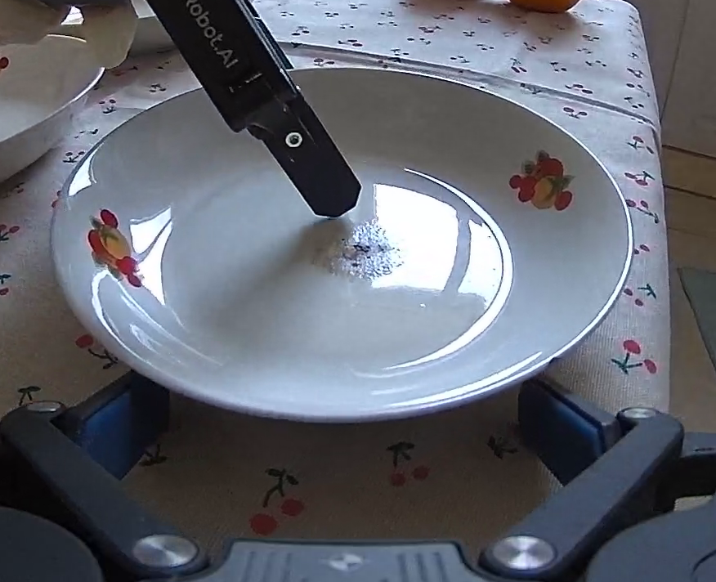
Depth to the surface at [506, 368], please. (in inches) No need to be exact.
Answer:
around 5 in
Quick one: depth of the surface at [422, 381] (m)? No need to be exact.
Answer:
around 0.16 m
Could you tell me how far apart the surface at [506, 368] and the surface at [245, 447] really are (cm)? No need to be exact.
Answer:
around 7 cm
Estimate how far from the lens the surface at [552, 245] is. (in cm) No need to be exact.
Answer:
around 19 cm
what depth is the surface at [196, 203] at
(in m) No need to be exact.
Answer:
around 0.22 m
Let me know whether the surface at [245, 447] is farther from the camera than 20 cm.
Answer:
no
